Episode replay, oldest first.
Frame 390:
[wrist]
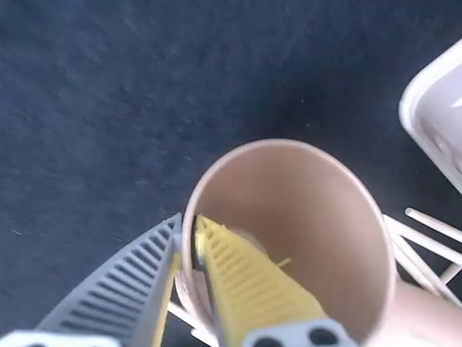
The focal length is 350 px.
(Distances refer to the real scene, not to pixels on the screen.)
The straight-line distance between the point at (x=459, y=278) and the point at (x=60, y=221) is 23.8 centimetres.
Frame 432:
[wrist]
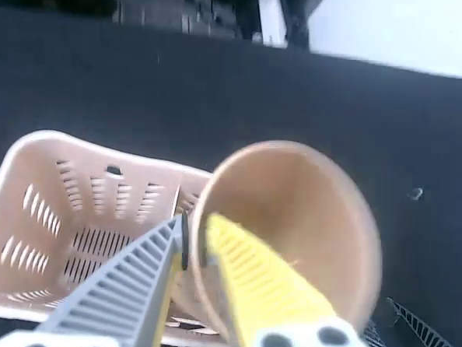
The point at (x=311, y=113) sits 41.7 centimetres from the camera.
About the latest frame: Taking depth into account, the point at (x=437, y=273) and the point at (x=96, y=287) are 40.9 centimetres apart.
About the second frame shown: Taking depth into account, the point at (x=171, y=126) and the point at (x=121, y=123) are 4.8 centimetres apart.
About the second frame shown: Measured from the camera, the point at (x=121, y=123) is 34.1 centimetres away.
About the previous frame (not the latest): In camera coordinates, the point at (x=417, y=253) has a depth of 20.8 centimetres.
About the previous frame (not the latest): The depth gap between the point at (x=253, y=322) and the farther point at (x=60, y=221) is 10.2 centimetres.
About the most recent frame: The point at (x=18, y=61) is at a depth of 33.0 centimetres.
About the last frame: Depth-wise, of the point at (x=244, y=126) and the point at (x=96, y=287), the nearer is the point at (x=96, y=287).
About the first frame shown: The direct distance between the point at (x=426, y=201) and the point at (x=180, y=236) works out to 13.6 centimetres.
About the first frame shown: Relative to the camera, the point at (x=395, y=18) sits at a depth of 13.4 centimetres.
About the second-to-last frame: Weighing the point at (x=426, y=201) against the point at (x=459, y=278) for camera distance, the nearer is the point at (x=426, y=201).
